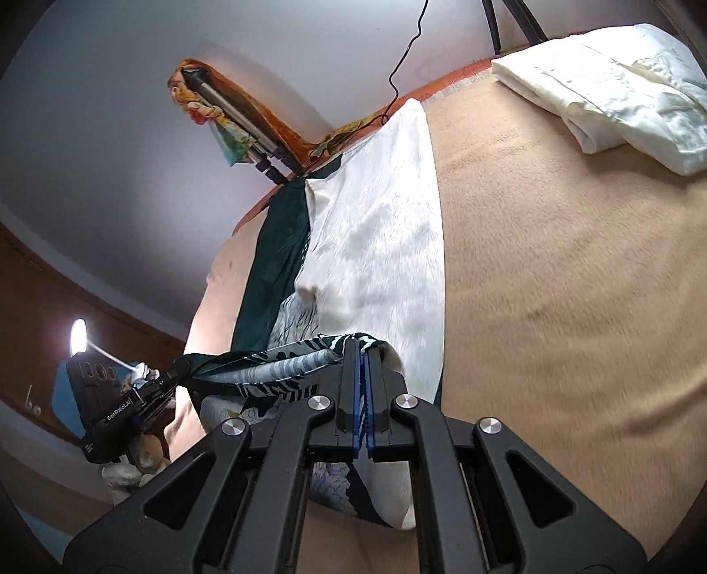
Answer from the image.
(1) Depth to pixel <263, 110>, please. [centimetres]
Solution: 39.5 centimeters
(2) Is pixel <170, 315> less than 300 centimeters from the camera?
Solution: yes
(3) What's the camera depth reading for the blanket seen at <574, 287>, in centimetres?
Solution: 11.2 centimeters
(4) What is the Euclidean distance between pixel <263, 110> and pixel <365, 369>, in centimetres?
Solution: 47.6 centimeters
(5) does pixel <539, 424> sit closer to the lens than pixel <301, 253> does
Solution: yes
(6) Depth estimate for pixel <365, 369>, please. [centimetres]
Solution: 9.8 centimeters
